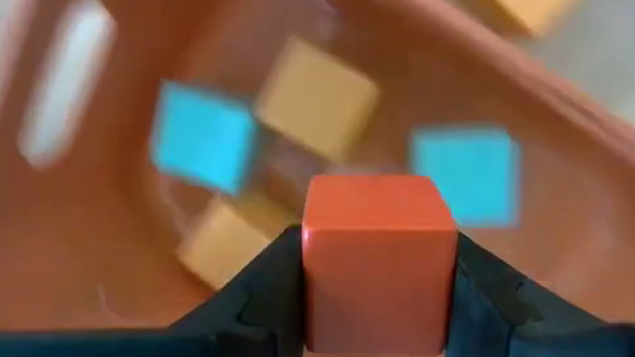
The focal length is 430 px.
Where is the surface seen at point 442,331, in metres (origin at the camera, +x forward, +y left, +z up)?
(0.085, -0.025, -0.031)

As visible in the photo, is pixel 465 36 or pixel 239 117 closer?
pixel 465 36

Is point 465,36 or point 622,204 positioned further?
point 622,204

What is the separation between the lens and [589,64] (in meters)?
0.158

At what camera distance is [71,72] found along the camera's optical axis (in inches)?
7.02

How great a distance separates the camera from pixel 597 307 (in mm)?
175

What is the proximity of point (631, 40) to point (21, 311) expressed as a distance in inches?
8.86

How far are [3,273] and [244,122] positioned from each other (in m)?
0.083

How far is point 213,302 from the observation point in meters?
0.067

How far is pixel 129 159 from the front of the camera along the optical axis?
17.6cm

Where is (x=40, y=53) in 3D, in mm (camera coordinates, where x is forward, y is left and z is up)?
(106, 69, 31)

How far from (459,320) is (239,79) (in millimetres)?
125

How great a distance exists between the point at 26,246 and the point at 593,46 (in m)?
0.206

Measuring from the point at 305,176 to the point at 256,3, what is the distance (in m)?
0.070

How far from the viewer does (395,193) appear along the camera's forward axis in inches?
3.60

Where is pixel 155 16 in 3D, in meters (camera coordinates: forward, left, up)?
(0.140, 0.053, 0.053)

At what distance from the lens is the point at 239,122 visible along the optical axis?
0.141 metres

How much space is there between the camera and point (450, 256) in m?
0.079

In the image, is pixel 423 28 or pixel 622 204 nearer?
pixel 423 28

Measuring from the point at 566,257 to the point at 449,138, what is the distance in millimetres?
92

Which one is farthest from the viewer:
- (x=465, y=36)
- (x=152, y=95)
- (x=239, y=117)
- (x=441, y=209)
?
(x=152, y=95)

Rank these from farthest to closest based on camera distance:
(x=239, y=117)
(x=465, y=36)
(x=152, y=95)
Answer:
(x=152, y=95) → (x=239, y=117) → (x=465, y=36)

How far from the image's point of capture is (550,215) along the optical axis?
17.4 cm
